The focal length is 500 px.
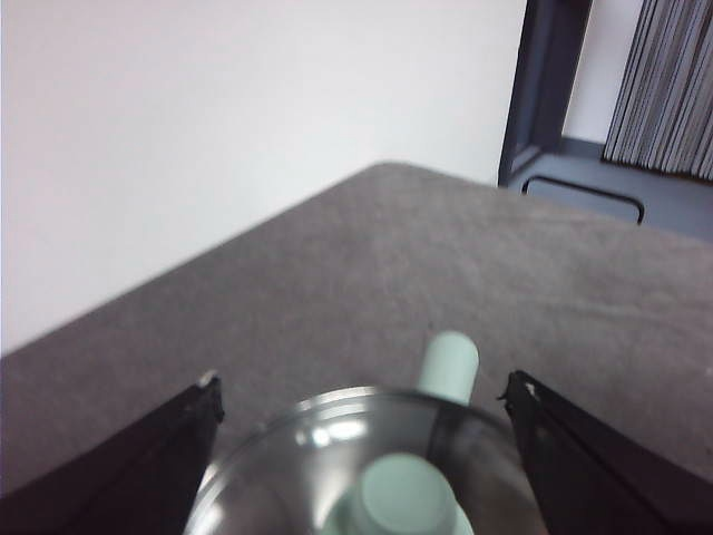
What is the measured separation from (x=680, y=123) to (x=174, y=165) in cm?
325.8

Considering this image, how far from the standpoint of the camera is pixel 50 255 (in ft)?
1.556

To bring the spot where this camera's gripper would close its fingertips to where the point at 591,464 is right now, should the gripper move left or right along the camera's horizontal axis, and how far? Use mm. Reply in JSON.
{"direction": "right", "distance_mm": 36}

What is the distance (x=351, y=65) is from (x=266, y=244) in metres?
0.307

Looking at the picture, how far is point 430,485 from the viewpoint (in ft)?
0.506

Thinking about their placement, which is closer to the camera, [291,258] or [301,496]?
[301,496]

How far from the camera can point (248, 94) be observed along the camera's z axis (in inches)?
23.83

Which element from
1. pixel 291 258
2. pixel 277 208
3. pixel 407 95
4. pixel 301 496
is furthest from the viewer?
pixel 407 95

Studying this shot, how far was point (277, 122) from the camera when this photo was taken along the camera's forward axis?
0.664m

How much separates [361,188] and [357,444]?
2.042 ft

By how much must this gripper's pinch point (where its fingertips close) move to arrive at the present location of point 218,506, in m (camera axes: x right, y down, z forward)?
(-0.054, 0.056, 0.060)

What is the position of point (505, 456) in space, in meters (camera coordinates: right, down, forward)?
(0.057, 0.076, 0.206)

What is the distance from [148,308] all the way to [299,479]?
38.5 cm

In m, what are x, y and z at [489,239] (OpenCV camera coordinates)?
(0.167, -0.039, 0.677)

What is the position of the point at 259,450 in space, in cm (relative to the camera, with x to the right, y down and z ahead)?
(-4.2, 7.3, 20.2)

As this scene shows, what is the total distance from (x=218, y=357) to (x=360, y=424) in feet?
0.919

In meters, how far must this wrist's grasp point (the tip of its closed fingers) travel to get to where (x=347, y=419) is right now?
0.107

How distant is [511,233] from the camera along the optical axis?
69.0cm

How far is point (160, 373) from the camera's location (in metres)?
0.449

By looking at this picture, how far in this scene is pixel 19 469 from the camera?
1.195ft

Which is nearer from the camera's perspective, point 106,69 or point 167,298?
point 106,69

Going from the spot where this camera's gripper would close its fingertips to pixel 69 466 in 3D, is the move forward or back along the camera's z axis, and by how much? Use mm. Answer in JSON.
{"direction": "back", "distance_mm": 40}

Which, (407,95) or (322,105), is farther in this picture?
(407,95)

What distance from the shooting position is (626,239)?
2.244ft

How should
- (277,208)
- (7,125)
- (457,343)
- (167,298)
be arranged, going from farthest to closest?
(277,208), (167,298), (7,125), (457,343)

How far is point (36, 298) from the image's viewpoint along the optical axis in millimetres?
476

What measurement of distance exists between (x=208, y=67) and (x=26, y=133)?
199 millimetres
